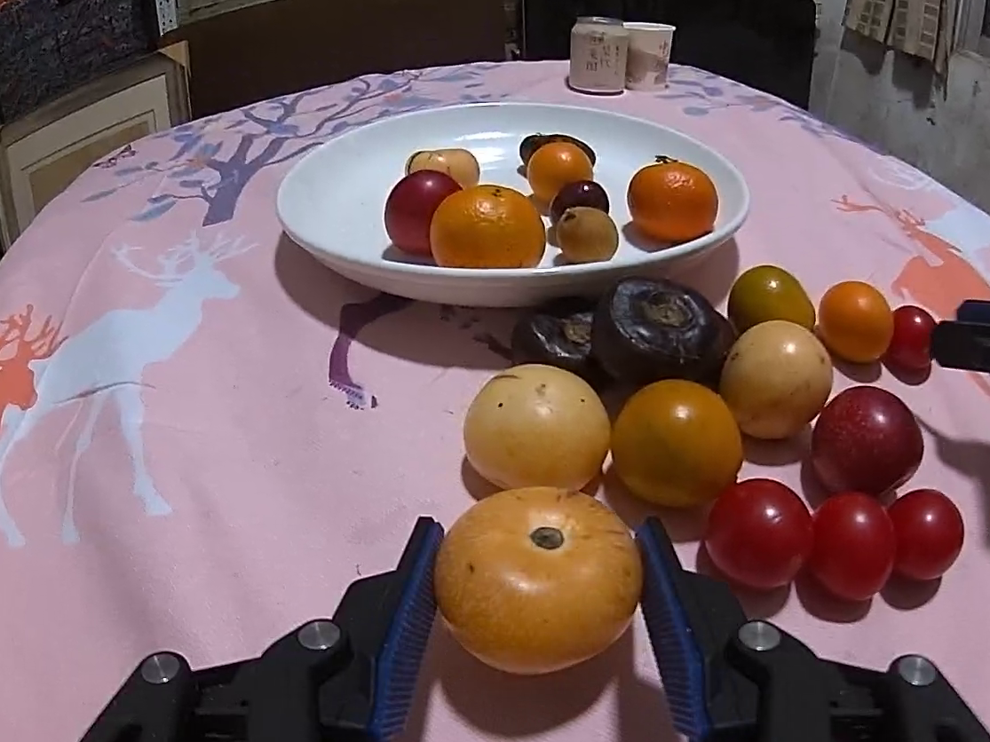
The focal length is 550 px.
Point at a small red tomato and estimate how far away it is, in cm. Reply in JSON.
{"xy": [759, 524], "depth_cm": 12.8}
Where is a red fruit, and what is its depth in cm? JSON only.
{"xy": [867, 444], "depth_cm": 14.3}
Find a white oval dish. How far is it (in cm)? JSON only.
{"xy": [335, 188], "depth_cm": 29.4}
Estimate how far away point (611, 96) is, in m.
0.549
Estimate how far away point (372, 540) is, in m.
0.150
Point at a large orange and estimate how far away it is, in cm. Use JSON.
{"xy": [488, 228], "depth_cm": 20.2}
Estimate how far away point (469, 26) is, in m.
1.168
